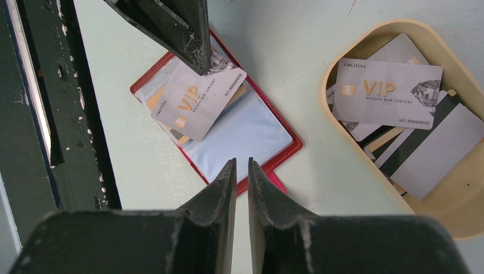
(1) Check the distance from my fingertips to the card near <387, 95>. Answer in centimeters.
Solution: 14.8 cm
(2) How far forward of the tool tip is the beige oval tray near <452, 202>, along the tool axis, in centimeters?
Solution: 1.6 cm
(3) My fingers vs the beige oval tray: how far apart, left to right, in centimeters?
Solution: Right 20.2 cm
